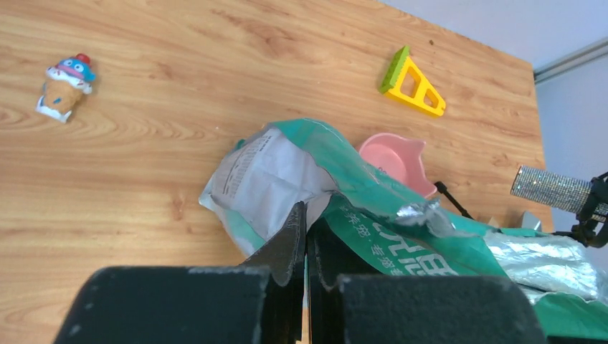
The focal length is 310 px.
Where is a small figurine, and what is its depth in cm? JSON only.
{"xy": [70, 75], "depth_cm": 33.1}
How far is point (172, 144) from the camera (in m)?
0.393
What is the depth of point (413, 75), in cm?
58.0
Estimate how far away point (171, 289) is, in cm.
3.3
